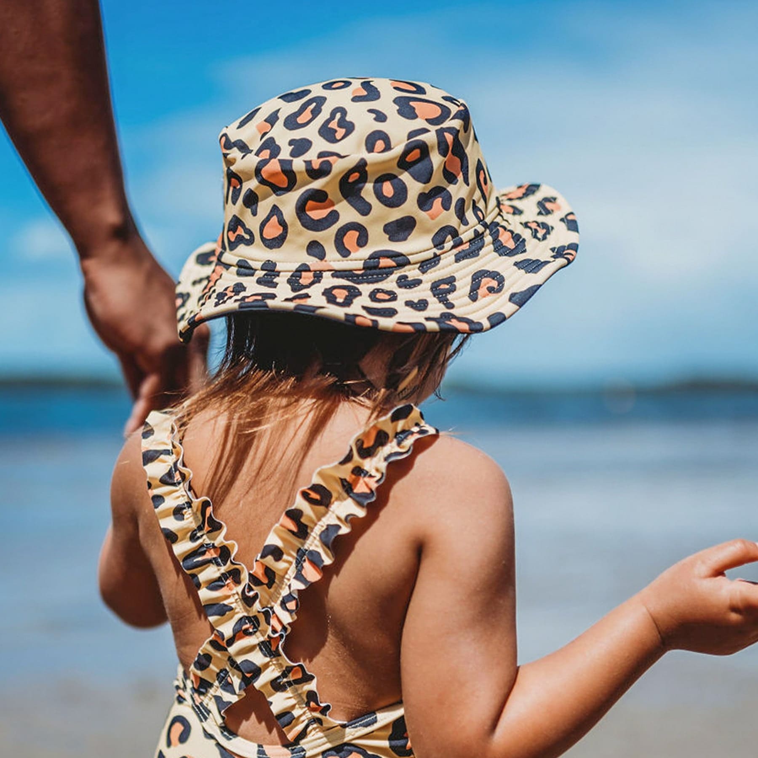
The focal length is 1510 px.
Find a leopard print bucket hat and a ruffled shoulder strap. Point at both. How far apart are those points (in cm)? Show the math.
Leopard print bucket hat: pixel (371, 214), depth: about 98.8 cm
Ruffled shoulder strap: pixel (272, 572), depth: about 98.2 cm
Difference across the image: about 24.1 cm
Depth difference = 98.8 - 98.2 = 0.6 cm
Distance = sqrt(difference across the image^2 + depth difference^2) = sqrt(24.1^2 + 0.6^2) = 24.1 cm
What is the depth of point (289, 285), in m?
0.99
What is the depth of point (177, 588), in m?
1.04
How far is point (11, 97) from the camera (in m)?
1.08
